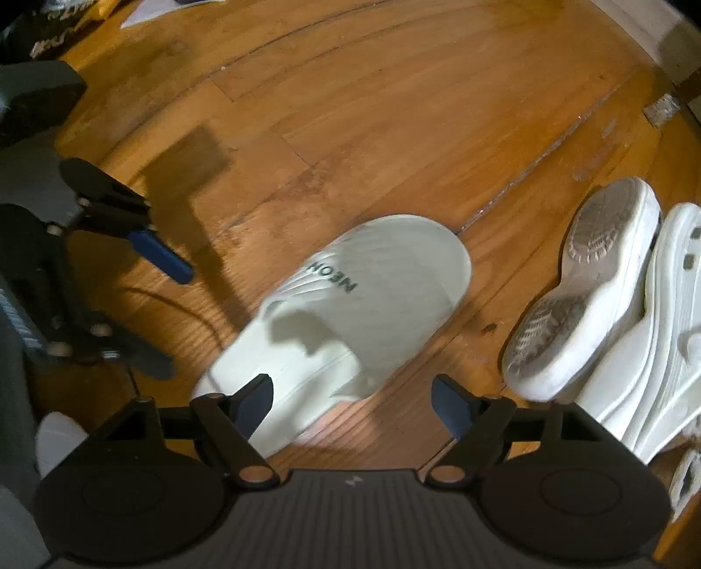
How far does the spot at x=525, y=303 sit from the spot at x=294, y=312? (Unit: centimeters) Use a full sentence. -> A string stretched from the spot at x=294, y=312 to the spot at x=525, y=303 would measure 23.0 cm.
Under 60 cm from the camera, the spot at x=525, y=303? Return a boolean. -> True
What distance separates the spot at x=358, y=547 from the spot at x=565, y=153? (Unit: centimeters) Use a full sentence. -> The 3D distance between the spot at x=358, y=547 and the spot at x=565, y=153 comes to 47.4 cm.
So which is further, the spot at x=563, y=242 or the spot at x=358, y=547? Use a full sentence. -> In terms of distance to the camera, between the spot at x=563, y=242 and the spot at x=358, y=547 the larger belongs to the spot at x=563, y=242.
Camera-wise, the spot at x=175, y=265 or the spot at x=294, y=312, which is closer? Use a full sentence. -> Between the spot at x=175, y=265 and the spot at x=294, y=312, the one that comes first in depth is the spot at x=175, y=265.
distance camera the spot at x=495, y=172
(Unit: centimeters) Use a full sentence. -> Measured from the camera, the spot at x=495, y=172 is 32.3 cm away.
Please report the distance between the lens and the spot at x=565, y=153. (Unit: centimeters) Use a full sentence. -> The z-distance from the camera to the spot at x=565, y=153 is 33.7 cm.
